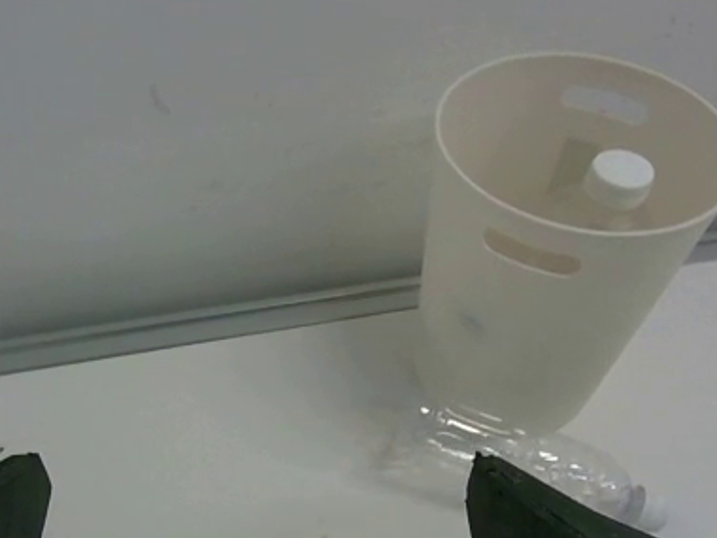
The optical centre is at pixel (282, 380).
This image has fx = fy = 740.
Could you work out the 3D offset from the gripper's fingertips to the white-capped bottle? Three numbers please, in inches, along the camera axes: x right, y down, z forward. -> (8.5, -5.8, 12.4)
